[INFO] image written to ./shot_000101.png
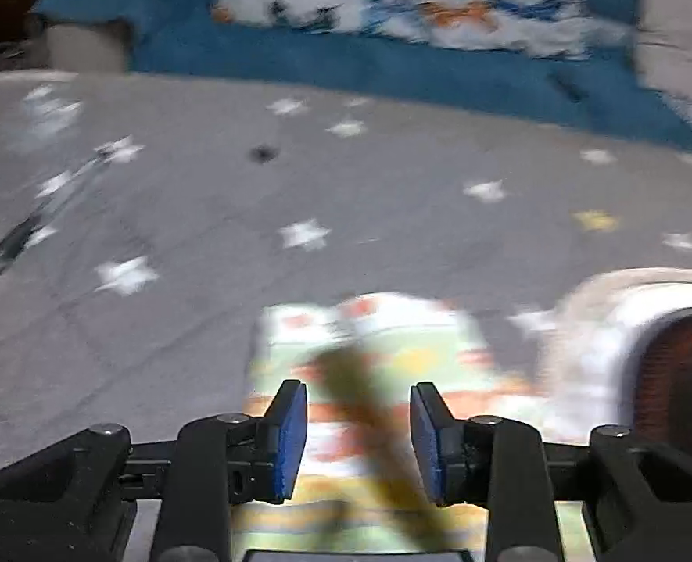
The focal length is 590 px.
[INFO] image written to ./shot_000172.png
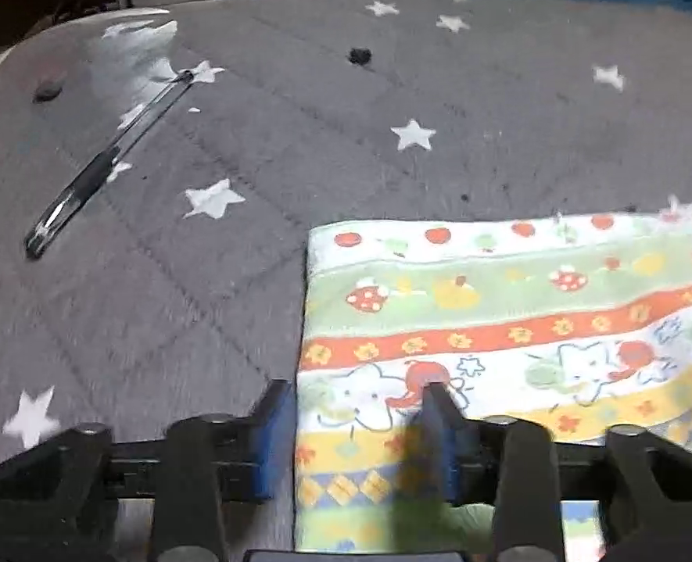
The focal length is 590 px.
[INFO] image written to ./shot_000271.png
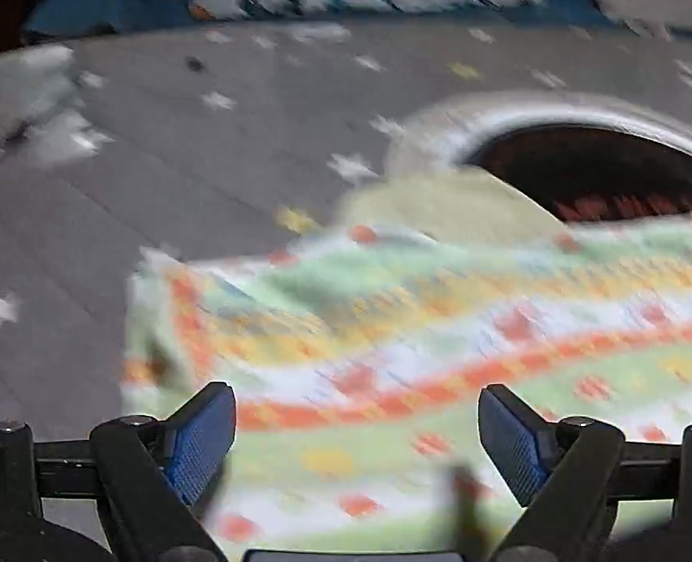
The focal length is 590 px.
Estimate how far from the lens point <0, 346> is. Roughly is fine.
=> 9 in.
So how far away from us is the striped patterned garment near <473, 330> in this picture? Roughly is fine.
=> 9 in.
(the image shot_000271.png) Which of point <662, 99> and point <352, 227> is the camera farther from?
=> Point <662, 99>.
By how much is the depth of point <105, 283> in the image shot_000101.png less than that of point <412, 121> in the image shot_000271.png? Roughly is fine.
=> 4 in.
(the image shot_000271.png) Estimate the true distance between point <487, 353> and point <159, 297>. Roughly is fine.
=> 5 in.
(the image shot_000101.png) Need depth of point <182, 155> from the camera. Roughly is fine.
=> 14 in.
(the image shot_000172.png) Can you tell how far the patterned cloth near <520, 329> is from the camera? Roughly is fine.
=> 8 in.
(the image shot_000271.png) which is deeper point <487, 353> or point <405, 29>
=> Point <405, 29>.
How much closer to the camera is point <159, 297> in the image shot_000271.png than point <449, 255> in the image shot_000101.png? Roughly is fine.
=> 4 in.
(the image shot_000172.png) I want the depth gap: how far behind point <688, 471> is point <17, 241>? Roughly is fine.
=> 7 in.
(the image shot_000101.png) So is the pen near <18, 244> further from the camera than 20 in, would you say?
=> No.
